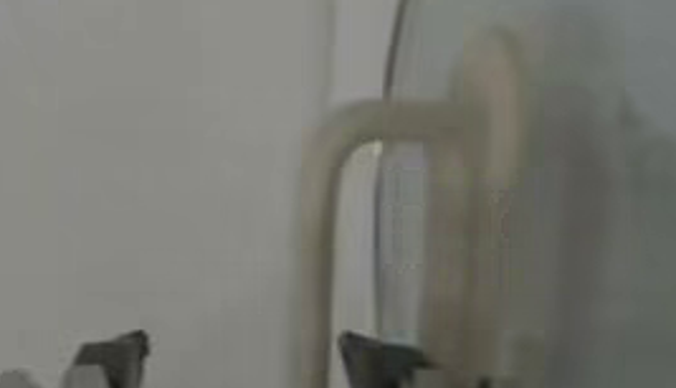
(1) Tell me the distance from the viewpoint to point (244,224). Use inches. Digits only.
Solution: 17.8
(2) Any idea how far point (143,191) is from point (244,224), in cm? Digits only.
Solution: 5.8
